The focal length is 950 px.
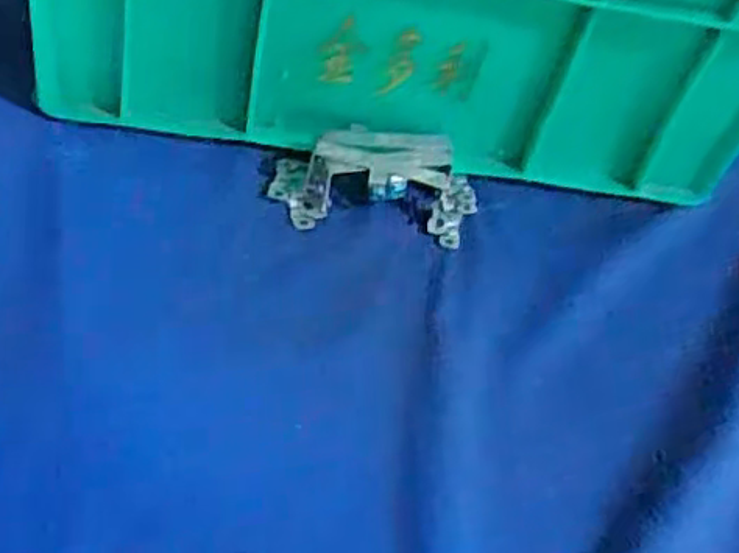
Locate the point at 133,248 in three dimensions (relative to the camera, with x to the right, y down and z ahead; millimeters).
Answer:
(-140, -17, 557)

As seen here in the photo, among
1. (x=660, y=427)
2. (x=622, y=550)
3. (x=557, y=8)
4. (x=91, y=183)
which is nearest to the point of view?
(x=622, y=550)

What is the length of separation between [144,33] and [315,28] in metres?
0.09

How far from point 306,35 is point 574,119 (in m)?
0.16

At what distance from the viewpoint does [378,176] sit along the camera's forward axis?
19.34 inches

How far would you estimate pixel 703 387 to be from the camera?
45.7 centimetres

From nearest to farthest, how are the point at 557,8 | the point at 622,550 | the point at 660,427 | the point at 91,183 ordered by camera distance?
the point at 622,550, the point at 660,427, the point at 557,8, the point at 91,183

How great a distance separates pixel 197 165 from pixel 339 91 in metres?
0.09

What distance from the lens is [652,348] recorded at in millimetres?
479

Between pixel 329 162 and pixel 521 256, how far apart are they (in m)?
0.12

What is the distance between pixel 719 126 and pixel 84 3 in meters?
0.34

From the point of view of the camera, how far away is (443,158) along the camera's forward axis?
0.51 metres

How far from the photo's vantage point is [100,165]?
0.52 metres

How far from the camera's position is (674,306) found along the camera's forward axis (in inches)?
19.69

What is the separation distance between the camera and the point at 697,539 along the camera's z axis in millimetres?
399

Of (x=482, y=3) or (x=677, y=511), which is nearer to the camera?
(x=677, y=511)

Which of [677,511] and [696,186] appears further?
[696,186]

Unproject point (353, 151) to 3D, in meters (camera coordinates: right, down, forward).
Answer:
(-0.009, -0.065, 0.498)

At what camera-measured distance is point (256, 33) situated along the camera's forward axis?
48.5 cm

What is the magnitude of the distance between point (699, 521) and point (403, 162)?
0.729ft

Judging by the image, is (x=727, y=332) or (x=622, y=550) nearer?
(x=622, y=550)

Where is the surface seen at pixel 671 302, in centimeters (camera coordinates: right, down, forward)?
(15.6, 1.4, 50.2)

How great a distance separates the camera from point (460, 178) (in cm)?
53.6
